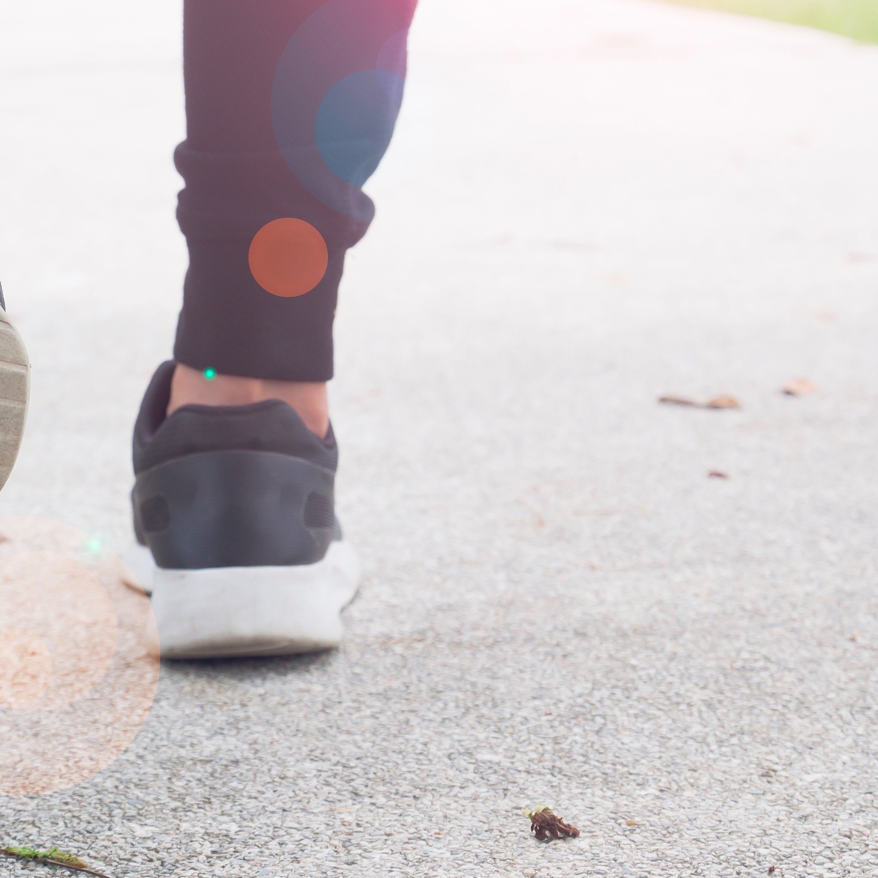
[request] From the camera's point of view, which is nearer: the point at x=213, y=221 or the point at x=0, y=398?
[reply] the point at x=0, y=398
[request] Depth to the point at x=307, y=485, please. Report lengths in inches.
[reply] 34.2 inches
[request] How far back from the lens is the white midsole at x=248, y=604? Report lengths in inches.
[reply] 32.6 inches
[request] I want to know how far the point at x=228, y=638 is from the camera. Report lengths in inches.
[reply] 32.4 inches
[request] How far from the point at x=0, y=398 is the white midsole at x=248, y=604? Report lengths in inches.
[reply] 9.4 inches
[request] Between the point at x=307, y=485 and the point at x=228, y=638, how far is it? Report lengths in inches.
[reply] 3.5 inches
